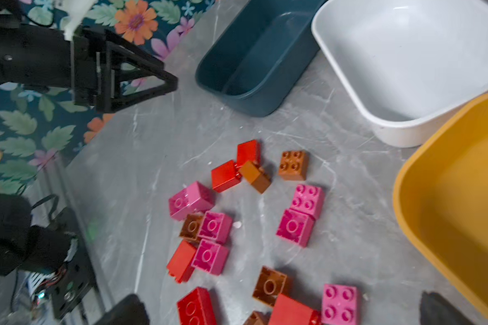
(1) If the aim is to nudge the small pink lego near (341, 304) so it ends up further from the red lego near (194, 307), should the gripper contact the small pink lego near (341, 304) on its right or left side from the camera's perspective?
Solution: left
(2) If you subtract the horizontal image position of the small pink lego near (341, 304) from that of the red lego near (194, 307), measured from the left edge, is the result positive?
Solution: no
